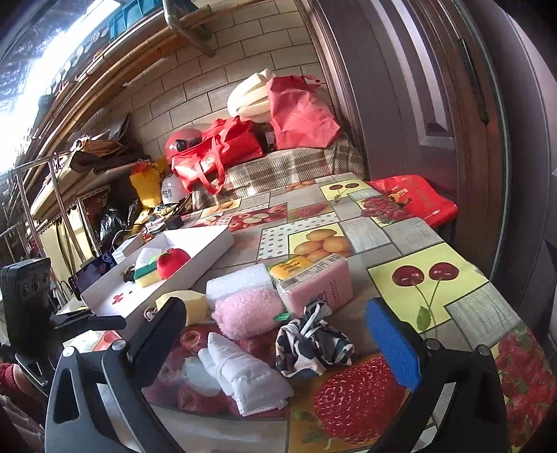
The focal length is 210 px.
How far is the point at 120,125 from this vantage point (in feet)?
3.184

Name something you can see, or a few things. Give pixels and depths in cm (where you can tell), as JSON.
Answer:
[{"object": "white tray", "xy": [209, 249], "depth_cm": 37.9}, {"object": "white mitten-shaped toy", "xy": [244, 376], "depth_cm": 12.9}, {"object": "pink tissue pack", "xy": [315, 284], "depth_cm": 19.2}, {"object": "black-and-white cloth", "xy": [312, 342], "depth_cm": 15.5}, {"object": "phone", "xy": [91, 272]}, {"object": "pink fluffy toy", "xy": [249, 314], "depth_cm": 18.9}]

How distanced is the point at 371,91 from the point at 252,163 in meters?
0.566

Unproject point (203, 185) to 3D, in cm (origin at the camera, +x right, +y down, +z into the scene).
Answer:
(-30.5, -21.5, 85.4)

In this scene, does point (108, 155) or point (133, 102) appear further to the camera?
point (133, 102)

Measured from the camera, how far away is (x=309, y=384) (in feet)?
0.474

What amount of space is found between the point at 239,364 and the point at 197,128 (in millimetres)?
1134

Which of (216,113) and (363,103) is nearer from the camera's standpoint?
(363,103)

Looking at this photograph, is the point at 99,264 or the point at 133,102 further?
the point at 133,102

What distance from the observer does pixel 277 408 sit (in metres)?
0.130

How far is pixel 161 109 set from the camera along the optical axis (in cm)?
103.5

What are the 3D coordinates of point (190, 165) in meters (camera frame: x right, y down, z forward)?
(-0.373, -0.308, 0.849)

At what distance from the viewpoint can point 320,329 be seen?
0.537 ft

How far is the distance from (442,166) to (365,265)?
20.50 inches

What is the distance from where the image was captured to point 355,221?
380mm

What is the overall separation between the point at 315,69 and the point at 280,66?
0.632ft

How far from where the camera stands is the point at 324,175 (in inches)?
30.32

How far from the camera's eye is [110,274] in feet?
1.280
